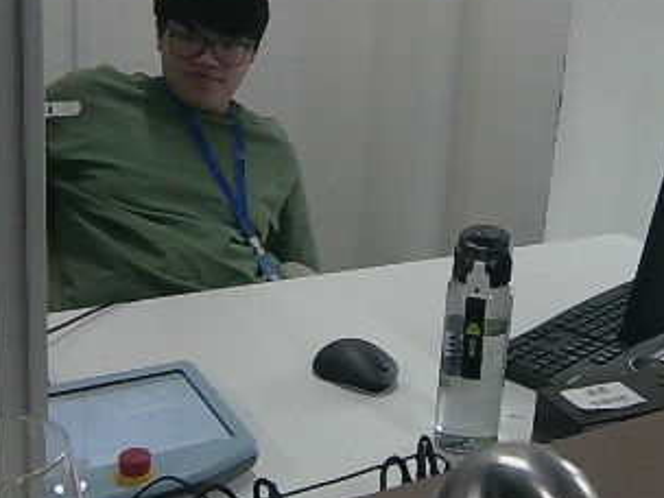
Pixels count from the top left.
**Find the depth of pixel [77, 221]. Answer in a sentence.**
It's about 69.5 inches away.

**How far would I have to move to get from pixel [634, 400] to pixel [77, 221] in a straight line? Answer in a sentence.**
I'd say 41.1 inches.

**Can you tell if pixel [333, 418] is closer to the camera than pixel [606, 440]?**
no

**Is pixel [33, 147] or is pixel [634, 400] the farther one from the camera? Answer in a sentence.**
Pixel [634, 400] is the more distant one.

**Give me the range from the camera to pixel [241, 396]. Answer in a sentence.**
Pixel [241, 396] sits about 47.3 inches away.

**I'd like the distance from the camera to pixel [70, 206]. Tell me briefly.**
Maybe 69.5 inches.

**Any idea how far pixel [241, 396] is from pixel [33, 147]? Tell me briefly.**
Approximately 26.5 inches.

